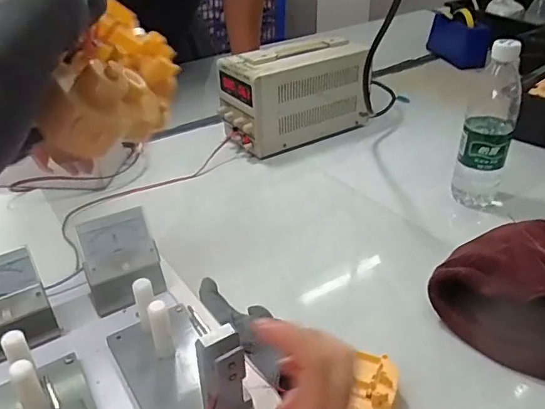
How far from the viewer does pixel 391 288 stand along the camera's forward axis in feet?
1.852

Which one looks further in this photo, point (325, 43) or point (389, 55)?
point (389, 55)

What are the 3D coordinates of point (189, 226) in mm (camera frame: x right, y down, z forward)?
(-116, 30, 670)

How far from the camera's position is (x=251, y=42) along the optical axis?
3.569 ft

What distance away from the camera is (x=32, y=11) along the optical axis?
0.468 feet

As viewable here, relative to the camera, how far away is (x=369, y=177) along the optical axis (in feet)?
2.512

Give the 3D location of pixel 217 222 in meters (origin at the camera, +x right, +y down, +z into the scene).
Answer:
(-0.077, 0.025, 0.679)

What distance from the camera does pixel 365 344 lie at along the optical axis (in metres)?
0.495

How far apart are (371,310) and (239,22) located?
0.764 metres

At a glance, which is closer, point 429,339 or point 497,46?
point 429,339

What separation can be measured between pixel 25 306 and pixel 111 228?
94 millimetres

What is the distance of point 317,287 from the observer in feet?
1.872

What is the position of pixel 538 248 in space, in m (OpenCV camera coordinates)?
(0.293, 0.049, 0.529)

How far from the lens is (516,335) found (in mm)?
468

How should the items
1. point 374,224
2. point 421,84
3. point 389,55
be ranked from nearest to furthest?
point 374,224, point 421,84, point 389,55

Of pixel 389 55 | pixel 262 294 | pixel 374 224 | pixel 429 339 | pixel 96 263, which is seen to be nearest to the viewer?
pixel 96 263

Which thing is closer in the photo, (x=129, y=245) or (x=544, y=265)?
(x=129, y=245)

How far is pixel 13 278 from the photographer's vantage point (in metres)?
0.393

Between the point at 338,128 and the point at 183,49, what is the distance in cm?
59.2

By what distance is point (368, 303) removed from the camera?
54.5 centimetres

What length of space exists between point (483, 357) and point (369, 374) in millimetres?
133

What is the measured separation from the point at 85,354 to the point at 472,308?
14.69 inches

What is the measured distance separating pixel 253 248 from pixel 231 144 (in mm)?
295
